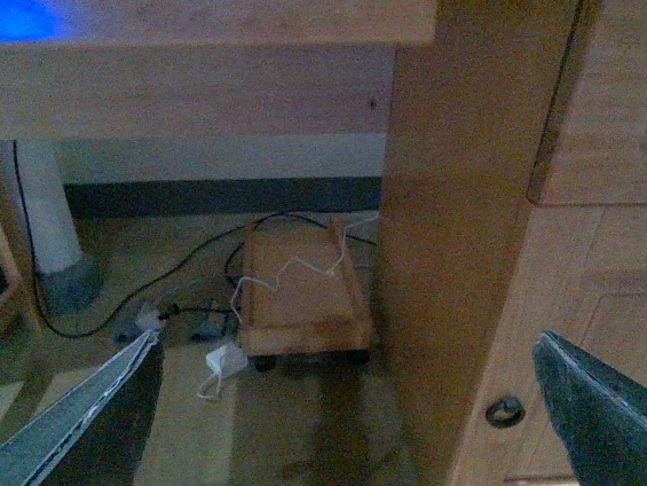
**Which is nearest the camera out of the spot at (238, 483) and the spot at (558, 99)?**
The spot at (558, 99)

**In the actual world, the spot at (600, 378) is how far from the spot at (557, 1)?**
~34.2 cm

**Estimate the camera's range to the spot at (557, 1).**
~33.5 cm

**quick q: the spot at (600, 378) under 4 cm from the cam?**
No

**Estimate depth: the spot at (599, 315).**
~44.7 cm

**what is distance between the spot at (558, 99) and the spot at (599, 315)**
~22.7 cm

**Not the pixel distance, the real one: how far is the spot at (616, 242) from the spot at (61, 261)?**
~114.9 cm

